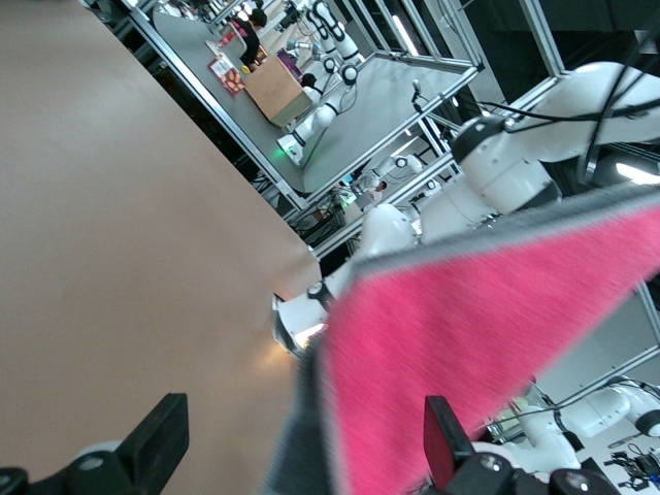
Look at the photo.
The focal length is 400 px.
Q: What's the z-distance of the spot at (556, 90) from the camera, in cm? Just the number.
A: 56
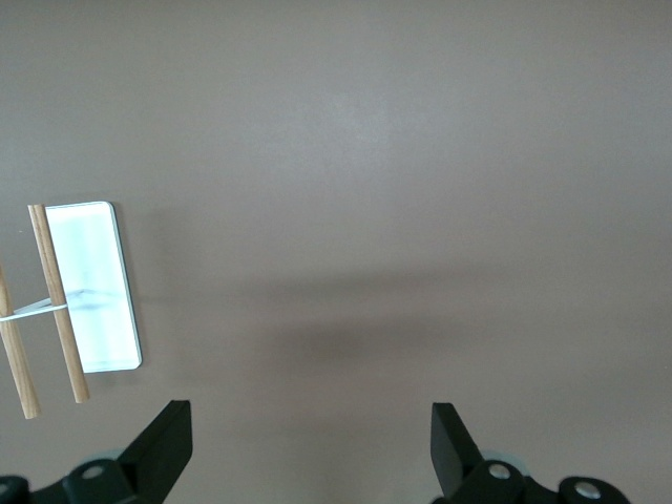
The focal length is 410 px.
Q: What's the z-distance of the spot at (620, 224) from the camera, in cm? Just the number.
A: 52
